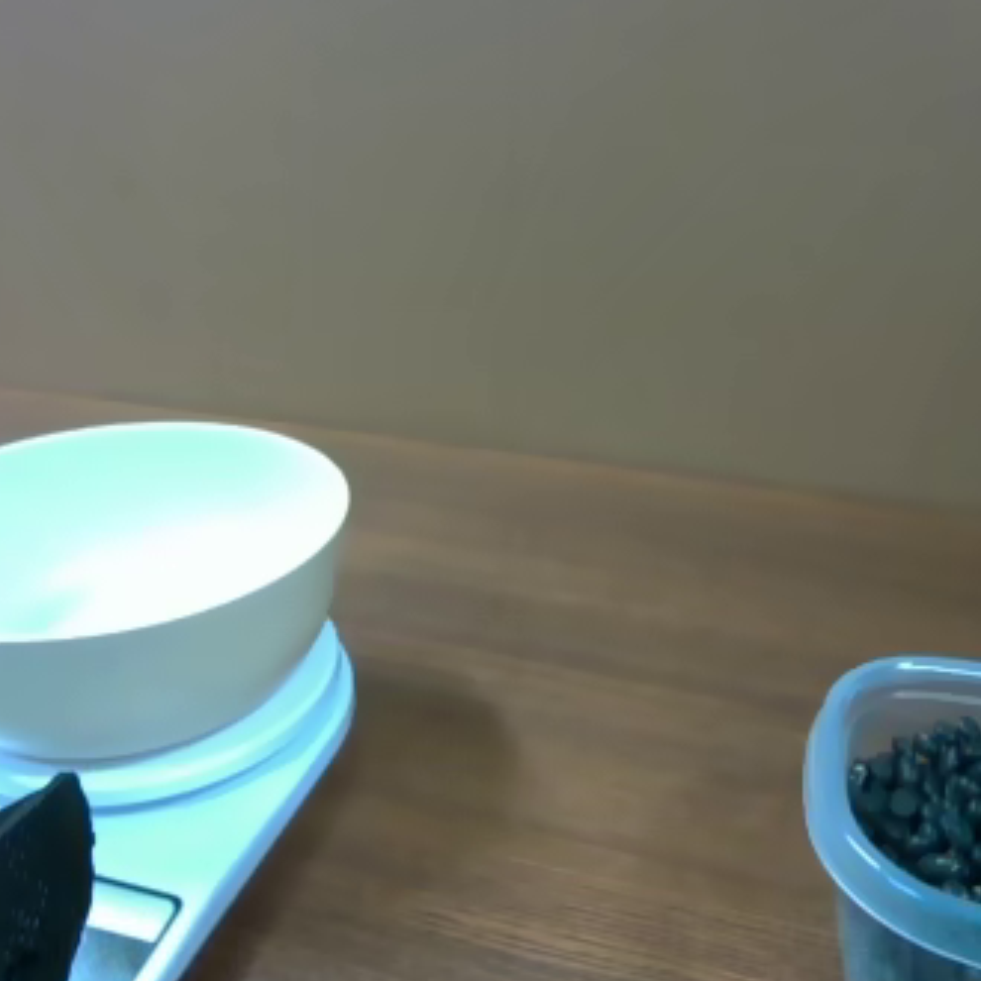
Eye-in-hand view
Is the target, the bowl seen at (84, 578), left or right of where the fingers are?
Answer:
Left, judging by the image.
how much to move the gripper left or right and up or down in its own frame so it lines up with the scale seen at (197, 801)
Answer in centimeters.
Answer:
Move the gripper 12.4 centimeters to the left and 15.9 centimeters down.
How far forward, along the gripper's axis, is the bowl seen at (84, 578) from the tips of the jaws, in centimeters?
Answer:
Around 27.8 centimeters to go.
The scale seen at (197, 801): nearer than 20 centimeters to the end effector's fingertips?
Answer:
no
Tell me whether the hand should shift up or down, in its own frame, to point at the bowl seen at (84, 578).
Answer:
In the tool frame, the vertical direction toward the bowl seen at (84, 578) is down.
